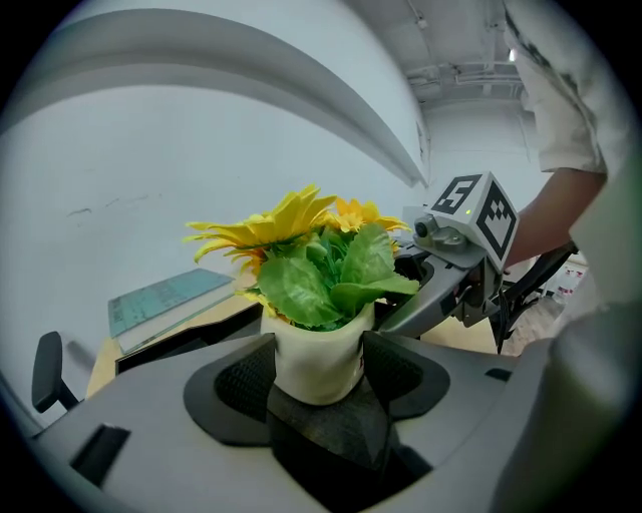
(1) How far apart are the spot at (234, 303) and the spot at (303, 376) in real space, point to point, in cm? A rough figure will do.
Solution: 25 centimeters
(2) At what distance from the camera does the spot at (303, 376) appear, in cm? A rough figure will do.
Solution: 9 centimeters
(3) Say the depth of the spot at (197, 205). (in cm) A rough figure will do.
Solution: 32 centimeters
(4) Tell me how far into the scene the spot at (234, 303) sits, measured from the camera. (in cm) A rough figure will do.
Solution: 27 centimeters
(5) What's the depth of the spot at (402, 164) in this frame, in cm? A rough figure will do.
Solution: 128 centimeters
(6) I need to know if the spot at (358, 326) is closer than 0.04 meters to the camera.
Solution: no
